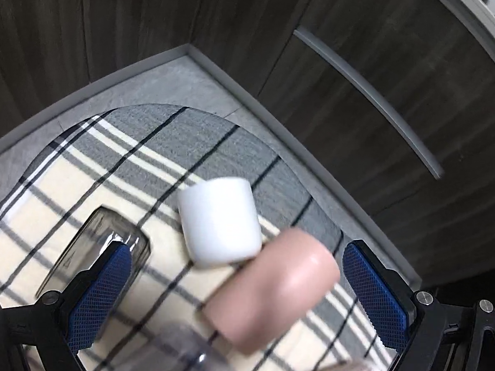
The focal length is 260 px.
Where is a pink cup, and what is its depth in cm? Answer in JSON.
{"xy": [273, 290], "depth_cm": 17.5}
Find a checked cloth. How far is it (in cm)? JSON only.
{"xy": [24, 217], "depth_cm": 18.6}
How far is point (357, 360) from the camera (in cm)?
21.1
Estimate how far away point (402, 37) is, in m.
0.443
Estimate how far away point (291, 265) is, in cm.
18.4
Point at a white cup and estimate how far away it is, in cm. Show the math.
Position in the image: (219, 221)
Edges: (210, 179), (229, 265)
Size in the image = √((229 − 210)² + (265 − 179)²) = 88 px
Physical size ≈ 6.8 cm
Distance from the camera = focal length × physical size / size in the image = 260 × 6.8 / 88 = 20.1 cm
